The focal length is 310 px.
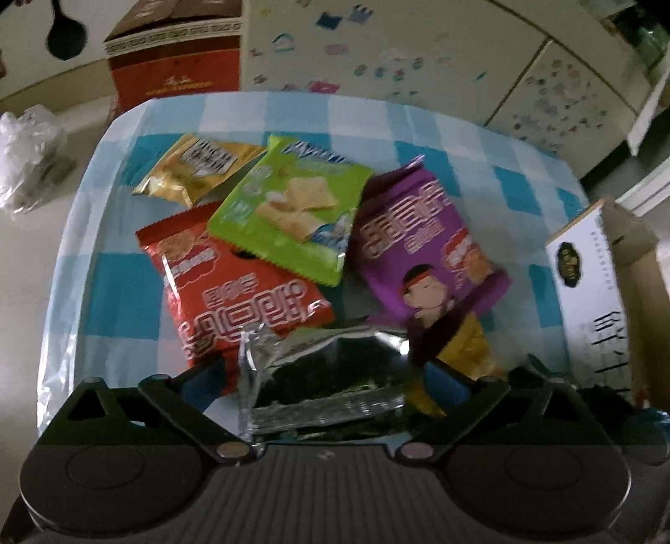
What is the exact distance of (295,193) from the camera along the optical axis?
15.9cm

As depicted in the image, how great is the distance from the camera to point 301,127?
9.01 inches

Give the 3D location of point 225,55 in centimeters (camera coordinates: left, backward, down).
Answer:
(14.3, -33.3, -32.7)

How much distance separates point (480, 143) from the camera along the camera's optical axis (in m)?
0.270

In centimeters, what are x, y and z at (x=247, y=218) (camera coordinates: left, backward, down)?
(4.0, -15.2, -3.5)

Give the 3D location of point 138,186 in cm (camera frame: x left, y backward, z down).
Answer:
(13.0, -18.0, -7.0)

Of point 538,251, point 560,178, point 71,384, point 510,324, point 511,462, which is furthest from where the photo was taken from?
point 560,178

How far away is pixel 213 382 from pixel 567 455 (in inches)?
4.83

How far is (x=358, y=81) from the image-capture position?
0.239m

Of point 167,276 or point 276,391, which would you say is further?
point 167,276

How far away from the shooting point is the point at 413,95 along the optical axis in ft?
0.833

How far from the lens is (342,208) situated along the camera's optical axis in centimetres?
16.2

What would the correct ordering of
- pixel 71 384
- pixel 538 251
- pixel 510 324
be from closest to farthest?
pixel 71 384
pixel 510 324
pixel 538 251

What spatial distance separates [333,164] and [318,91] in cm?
13.5

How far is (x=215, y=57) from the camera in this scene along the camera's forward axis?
332mm

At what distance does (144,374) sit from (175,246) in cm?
7.4

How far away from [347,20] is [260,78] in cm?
9.3

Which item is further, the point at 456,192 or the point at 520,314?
the point at 456,192

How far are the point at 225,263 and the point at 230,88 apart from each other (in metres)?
0.391

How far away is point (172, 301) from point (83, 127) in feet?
2.459

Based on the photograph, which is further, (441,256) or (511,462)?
(441,256)

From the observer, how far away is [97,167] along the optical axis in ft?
0.618

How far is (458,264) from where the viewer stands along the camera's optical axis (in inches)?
6.84
